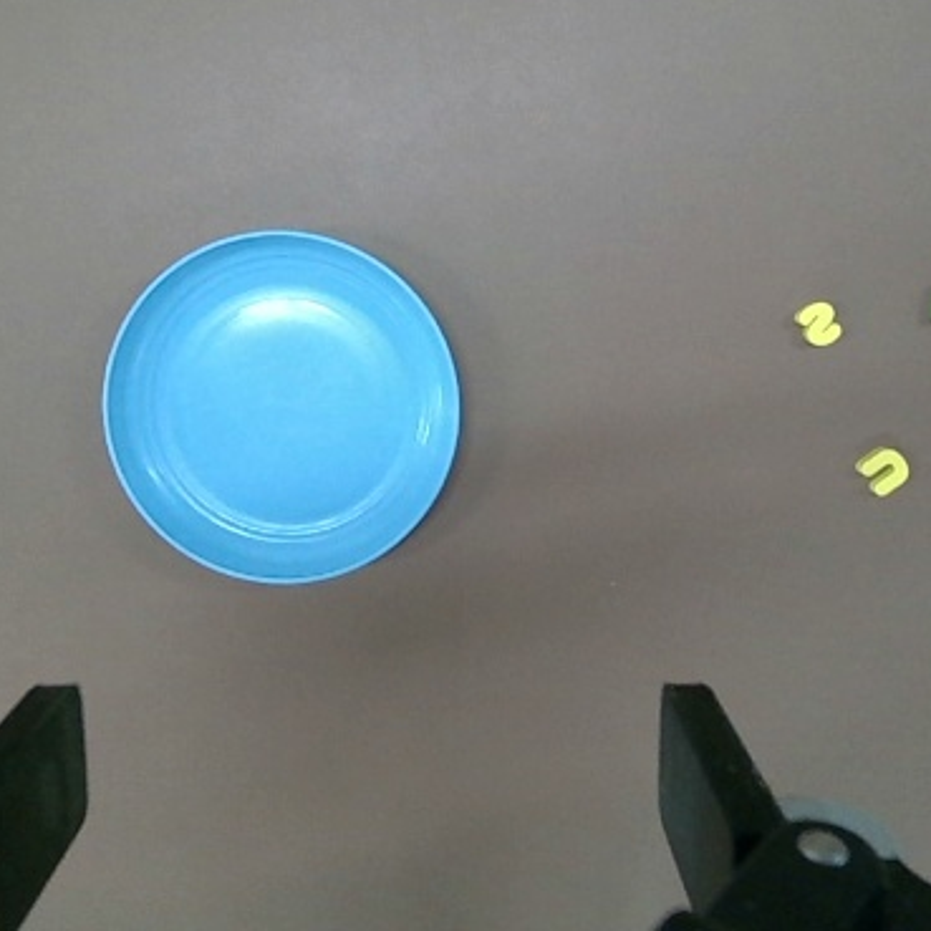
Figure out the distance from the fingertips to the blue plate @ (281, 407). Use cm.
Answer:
40.5
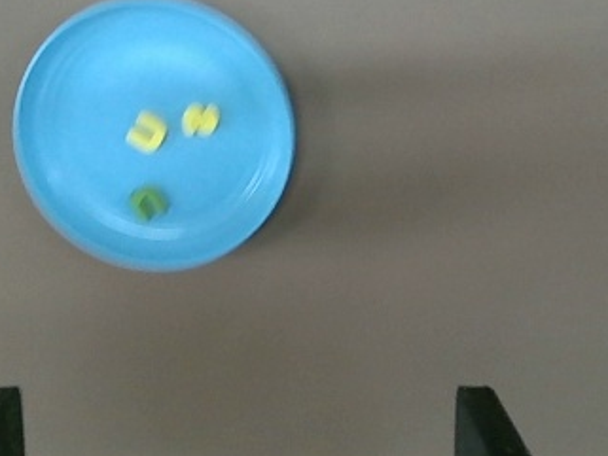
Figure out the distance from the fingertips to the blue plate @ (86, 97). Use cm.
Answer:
40.2
